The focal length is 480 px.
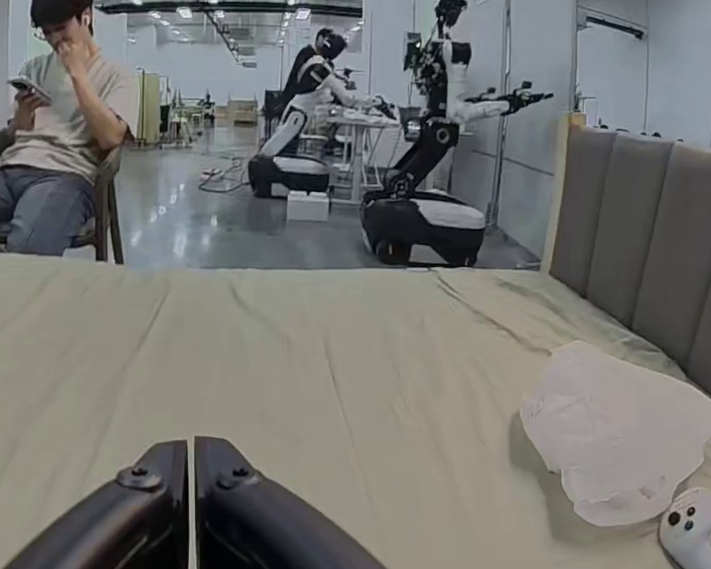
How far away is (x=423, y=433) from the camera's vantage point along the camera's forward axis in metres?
0.557

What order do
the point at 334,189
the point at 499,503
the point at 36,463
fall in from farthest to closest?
the point at 334,189 → the point at 499,503 → the point at 36,463

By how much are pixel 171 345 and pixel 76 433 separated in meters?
0.229

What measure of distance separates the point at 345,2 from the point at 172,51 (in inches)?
110.60

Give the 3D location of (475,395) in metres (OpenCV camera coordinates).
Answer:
(0.166, 0.147, 0.644)

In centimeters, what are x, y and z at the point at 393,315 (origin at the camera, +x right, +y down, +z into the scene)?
(6.8, 5.4, 86.4)

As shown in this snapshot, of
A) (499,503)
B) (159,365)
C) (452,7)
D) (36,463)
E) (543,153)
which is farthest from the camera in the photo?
(543,153)

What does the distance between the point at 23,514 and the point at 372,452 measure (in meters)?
0.351

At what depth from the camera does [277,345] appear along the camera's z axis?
707 millimetres

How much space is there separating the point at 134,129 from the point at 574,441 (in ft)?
4.924

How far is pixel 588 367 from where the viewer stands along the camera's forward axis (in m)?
0.555

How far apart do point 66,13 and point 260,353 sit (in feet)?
4.342

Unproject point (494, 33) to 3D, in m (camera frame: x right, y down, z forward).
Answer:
(1.163, -1.810, 3.319)

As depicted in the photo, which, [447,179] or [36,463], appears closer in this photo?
[36,463]

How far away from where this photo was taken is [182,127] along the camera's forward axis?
6.381 meters

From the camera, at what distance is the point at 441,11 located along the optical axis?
2.480 meters

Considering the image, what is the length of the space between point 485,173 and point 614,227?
2974mm

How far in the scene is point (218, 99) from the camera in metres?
6.672

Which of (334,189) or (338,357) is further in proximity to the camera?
(334,189)

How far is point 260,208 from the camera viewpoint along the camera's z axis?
373.1cm

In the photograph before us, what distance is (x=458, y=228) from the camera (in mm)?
2653

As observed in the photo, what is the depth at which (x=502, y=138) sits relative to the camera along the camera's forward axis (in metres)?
3.414

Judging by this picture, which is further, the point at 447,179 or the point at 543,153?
the point at 447,179
